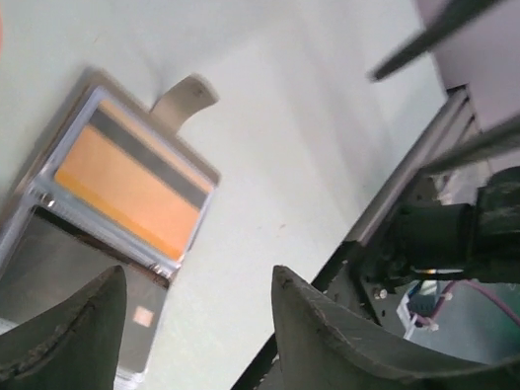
With pixel columns counted from the left edge, is the centre column minus the orange card seen at x=128, y=193's column negative or positive?
A) positive B) negative
A

Would panning the wrist camera slightly left bring the orange card seen at x=128, y=193 nearer the image centre?
A) yes B) no
A

